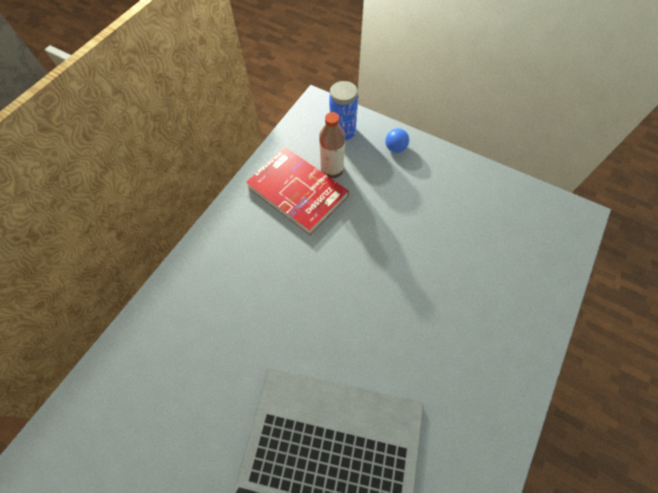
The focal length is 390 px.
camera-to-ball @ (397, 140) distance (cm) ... 95.5
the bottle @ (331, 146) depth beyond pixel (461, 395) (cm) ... 12.0
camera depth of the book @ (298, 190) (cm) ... 92.9
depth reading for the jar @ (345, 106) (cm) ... 91.6
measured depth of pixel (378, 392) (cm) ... 74.1
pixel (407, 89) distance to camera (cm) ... 137.8
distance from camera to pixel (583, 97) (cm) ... 108.6
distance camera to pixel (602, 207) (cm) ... 92.6
